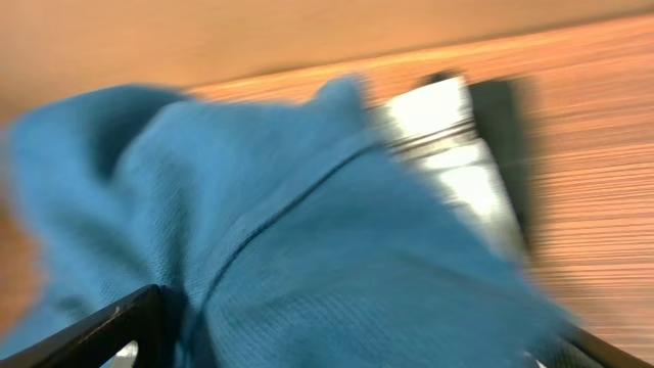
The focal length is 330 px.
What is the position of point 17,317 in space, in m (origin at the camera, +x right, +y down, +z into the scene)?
(-0.292, 0.125, 0.310)

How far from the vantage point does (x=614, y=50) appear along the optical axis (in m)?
0.235

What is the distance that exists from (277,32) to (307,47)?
0.028 metres

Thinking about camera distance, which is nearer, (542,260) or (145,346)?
(145,346)

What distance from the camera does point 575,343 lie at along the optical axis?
6.3 centimetres

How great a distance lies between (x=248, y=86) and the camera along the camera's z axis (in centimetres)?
32.2

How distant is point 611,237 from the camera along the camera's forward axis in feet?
0.652

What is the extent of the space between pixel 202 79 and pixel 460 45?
238mm

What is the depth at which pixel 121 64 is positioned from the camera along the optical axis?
1.004ft

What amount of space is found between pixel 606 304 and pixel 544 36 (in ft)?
0.640

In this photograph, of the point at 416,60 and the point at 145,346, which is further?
the point at 416,60

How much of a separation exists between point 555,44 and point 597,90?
0.157 ft

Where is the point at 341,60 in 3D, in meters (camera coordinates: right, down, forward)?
(0.013, -0.110, 0.293)

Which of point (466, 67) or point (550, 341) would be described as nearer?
point (550, 341)

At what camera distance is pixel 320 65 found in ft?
0.990

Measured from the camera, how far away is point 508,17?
243 mm

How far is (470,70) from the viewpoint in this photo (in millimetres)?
262
